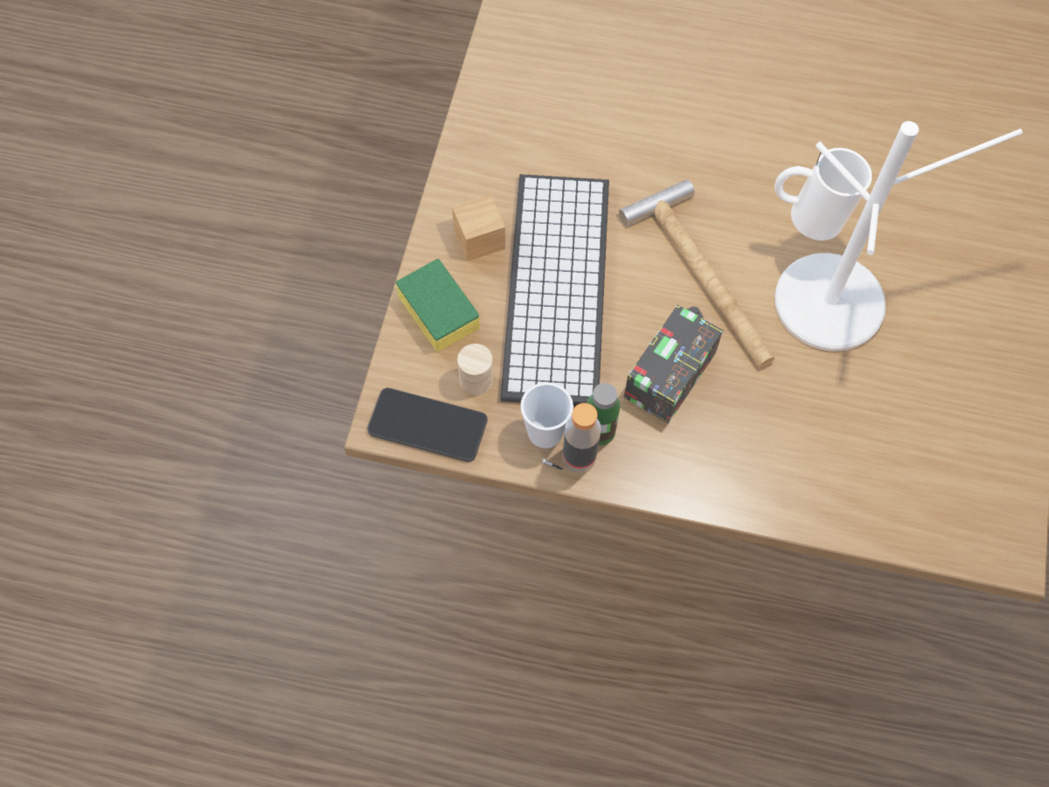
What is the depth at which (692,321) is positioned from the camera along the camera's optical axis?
5.410 feet

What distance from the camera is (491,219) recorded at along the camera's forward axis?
67.98 inches

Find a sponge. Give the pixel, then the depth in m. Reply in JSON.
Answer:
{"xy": [438, 304], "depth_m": 1.690}

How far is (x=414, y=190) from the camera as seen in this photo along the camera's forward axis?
9.246ft

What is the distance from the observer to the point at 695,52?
6.320 feet

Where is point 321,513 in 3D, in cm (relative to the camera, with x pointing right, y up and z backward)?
(-40.2, -23.8, -248.9)

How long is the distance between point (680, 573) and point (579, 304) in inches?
35.27

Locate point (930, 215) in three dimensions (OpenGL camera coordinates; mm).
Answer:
(582, 255, -1803)

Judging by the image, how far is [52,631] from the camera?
238.4 cm

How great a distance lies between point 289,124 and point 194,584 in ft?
3.60

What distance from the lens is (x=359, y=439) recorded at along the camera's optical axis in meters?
1.65

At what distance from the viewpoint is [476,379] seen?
163.3 centimetres

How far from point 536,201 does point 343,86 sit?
1.31 m

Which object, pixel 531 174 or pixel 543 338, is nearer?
pixel 543 338

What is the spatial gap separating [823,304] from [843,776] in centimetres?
100.4

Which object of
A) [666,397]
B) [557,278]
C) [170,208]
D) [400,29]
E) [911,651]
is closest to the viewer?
[666,397]

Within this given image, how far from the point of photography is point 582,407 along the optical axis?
1.52 metres

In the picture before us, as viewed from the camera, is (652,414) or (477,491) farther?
(477,491)

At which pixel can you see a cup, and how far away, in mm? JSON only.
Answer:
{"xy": [545, 413], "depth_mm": 1650}
